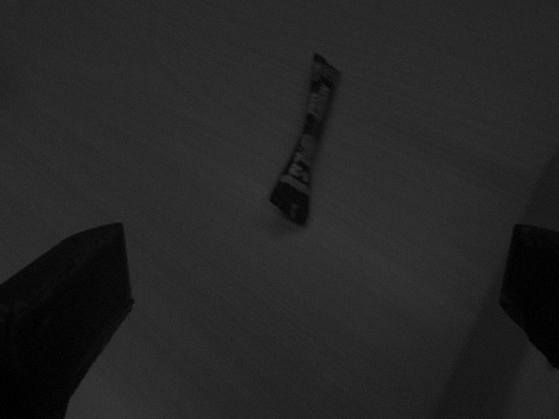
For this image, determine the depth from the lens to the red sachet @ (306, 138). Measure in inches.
9.5 inches
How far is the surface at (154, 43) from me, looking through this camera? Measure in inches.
13.4 inches
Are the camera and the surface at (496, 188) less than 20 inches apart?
yes
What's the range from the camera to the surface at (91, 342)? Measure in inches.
2.8 inches
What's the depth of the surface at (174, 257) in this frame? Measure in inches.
8.6 inches
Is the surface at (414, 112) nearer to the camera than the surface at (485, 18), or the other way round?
the surface at (414, 112)
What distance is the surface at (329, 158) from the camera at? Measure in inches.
10.2 inches
